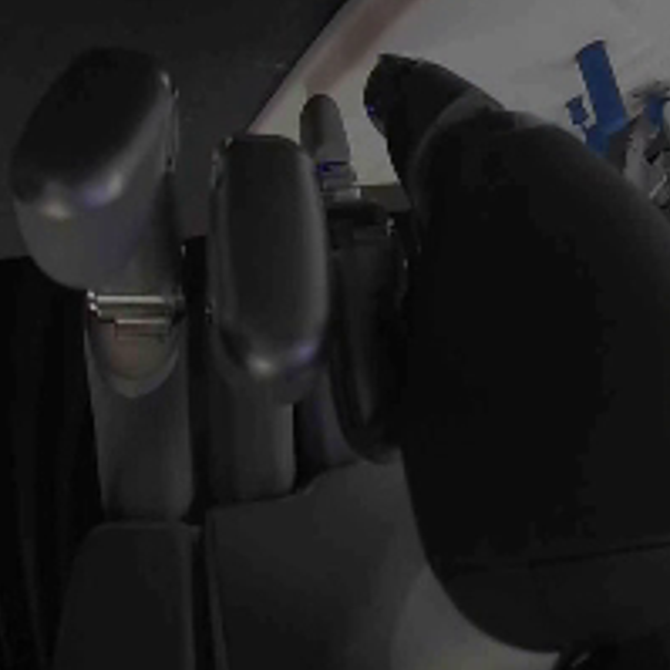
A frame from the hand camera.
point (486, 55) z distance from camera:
6.9 inches
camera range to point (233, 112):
8.2 inches
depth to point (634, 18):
7.1 inches
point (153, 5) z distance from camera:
5.0 inches
